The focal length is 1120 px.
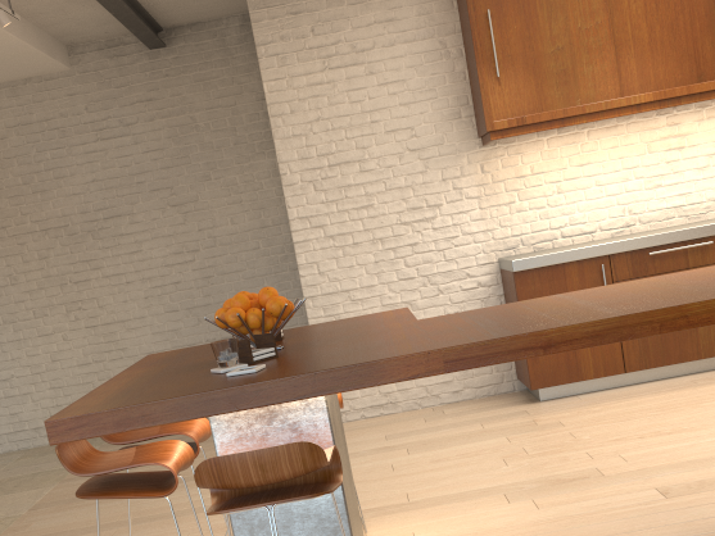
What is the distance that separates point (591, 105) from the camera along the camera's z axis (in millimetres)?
7100

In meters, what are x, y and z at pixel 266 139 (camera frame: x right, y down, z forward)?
(-0.72, -0.99, 9.09)

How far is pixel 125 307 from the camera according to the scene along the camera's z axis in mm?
9115

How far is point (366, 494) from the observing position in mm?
5422

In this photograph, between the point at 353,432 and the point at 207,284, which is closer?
the point at 353,432

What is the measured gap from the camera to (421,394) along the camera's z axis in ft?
25.0

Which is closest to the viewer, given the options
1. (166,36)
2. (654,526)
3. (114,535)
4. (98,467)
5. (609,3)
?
(98,467)

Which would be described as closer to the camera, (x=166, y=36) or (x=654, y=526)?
(x=654, y=526)

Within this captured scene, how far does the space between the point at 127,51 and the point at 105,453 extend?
5.75 metres

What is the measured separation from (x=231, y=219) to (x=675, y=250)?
12.0ft

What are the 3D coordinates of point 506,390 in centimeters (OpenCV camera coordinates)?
(102, 84, 761)

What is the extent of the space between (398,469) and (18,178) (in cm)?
468

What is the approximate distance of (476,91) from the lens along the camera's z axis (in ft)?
23.8

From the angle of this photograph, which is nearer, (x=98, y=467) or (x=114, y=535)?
(x=98, y=467)

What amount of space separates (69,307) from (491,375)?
3.59 meters

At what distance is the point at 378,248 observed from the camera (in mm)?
7572

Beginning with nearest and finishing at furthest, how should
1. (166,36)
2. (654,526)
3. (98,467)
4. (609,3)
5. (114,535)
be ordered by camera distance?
(98,467) → (654,526) → (114,535) → (609,3) → (166,36)

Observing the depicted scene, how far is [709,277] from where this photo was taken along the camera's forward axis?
371cm

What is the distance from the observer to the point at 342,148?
7.55 m

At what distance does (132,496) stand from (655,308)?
1.71 meters

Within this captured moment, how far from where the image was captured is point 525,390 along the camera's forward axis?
25.0 feet

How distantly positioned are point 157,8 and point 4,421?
3.50 m

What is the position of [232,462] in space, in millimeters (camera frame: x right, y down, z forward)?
(-328, 510, 2904)
